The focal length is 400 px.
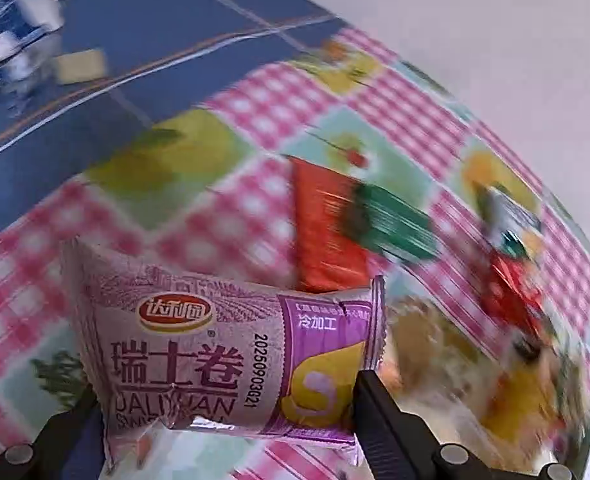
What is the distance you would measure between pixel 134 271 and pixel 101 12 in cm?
38.2

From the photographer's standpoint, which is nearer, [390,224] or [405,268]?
[390,224]

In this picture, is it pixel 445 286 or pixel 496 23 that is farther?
pixel 496 23

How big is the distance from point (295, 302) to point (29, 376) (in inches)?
5.82

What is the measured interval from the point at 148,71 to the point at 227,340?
289 mm

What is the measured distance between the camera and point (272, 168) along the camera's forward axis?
286 millimetres

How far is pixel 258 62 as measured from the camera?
1.175 ft

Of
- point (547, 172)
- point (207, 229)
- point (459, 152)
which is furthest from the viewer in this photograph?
point (547, 172)

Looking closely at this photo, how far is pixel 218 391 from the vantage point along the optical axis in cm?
9.0

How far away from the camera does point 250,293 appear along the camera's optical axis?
0.336 ft

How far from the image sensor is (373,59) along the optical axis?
0.438 m

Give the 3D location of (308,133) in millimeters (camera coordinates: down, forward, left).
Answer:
(-89, 322, -13)

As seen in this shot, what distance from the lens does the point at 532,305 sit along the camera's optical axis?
26.0cm

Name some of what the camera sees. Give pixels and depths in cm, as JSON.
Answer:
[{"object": "purple Swiss roll snack packet", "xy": [227, 354], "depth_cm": 9.1}]

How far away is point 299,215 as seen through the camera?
260mm

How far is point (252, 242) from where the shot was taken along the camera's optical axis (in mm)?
246

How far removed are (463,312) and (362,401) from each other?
222 millimetres

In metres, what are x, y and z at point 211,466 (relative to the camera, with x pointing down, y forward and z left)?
(0.112, 0.169, 0.038)
